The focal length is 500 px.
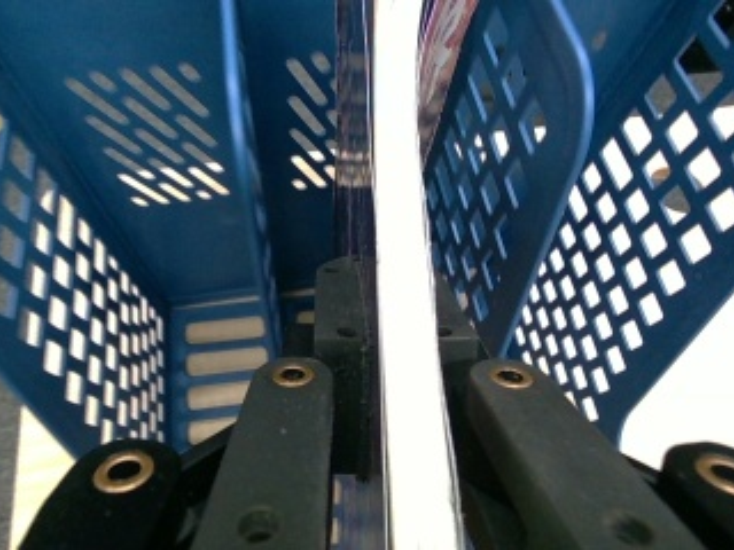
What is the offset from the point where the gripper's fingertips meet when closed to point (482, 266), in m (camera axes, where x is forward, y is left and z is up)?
(0.083, -0.043, 0.011)

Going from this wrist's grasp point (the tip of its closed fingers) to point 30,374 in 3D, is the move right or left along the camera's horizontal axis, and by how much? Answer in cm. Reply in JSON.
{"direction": "left", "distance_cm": 11.5}

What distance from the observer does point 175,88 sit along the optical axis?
7.50 inches

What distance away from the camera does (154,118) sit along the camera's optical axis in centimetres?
20.1

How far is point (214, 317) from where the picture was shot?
36.7cm

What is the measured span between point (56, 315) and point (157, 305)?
14.7cm

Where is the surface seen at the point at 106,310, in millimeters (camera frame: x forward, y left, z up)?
(236, 128, -18)

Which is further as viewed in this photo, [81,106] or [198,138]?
[198,138]

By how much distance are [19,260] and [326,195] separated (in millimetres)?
155

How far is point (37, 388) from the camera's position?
6.42 inches

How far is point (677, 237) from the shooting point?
0.21 m

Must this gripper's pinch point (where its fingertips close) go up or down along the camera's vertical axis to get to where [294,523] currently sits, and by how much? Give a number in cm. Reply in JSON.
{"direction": "down", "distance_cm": 1.7}

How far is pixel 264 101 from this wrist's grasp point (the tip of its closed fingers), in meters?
0.13

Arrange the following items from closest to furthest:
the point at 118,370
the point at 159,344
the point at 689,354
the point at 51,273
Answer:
the point at 51,273 → the point at 118,370 → the point at 159,344 → the point at 689,354

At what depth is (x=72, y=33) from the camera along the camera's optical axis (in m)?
0.16

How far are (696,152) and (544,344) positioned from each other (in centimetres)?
15.7

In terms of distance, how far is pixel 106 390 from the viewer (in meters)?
0.23

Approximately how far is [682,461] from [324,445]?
4.4cm

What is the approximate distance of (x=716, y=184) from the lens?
19.0cm

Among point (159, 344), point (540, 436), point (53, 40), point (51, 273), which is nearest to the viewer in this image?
point (540, 436)

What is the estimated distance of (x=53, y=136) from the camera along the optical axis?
7.64 inches

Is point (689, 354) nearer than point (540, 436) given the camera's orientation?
No

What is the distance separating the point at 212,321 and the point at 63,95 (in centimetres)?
21.3

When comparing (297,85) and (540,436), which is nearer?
(540,436)

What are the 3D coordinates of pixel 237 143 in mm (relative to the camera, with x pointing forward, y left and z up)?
(109, 29, 29)

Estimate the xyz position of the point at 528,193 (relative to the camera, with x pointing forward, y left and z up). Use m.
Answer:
(0.155, -0.049, 0.025)

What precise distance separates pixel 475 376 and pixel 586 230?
0.23m
